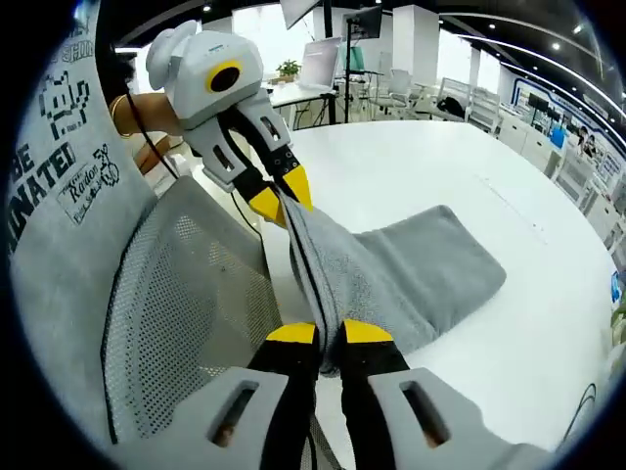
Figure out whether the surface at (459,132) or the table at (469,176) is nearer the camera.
table at (469,176)
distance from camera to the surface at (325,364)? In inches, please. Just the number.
3.7
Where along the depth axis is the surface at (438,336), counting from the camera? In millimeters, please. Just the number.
203
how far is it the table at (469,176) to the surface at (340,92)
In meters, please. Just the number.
1.969
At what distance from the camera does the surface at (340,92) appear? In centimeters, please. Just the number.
188.8
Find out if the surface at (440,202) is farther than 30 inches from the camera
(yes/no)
no
